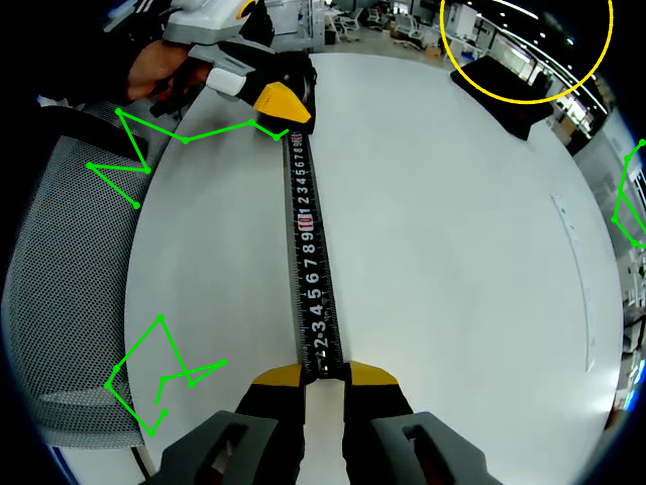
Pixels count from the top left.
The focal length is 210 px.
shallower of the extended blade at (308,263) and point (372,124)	the extended blade at (308,263)
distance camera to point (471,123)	22.7 centimeters
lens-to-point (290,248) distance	15.3 centimeters
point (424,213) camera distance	16.7 centimeters
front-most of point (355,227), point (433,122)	point (355,227)
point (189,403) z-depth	11.1 centimeters
